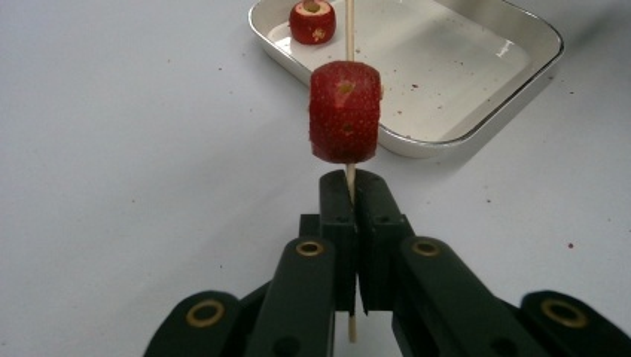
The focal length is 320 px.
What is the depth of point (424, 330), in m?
0.060
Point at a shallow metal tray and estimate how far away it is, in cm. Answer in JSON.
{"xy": [463, 55], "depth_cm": 20.5}
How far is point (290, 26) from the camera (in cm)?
19.8
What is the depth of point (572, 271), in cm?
13.1
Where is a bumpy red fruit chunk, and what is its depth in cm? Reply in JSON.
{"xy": [344, 95], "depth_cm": 7.4}
